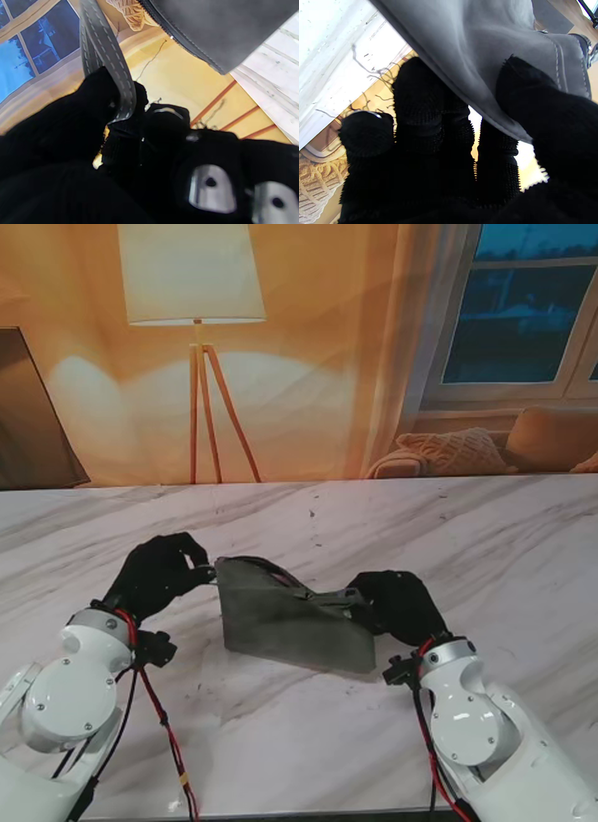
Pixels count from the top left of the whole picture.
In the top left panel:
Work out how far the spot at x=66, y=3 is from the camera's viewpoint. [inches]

Looks like 27.4 in.

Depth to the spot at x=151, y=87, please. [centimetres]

That's 56.8 cm.

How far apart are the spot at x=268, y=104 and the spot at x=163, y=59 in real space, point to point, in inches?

Around 11.8 in.

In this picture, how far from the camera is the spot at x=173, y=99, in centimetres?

Around 55.5 cm.

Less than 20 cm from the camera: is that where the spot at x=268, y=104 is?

no

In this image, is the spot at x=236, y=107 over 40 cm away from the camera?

yes

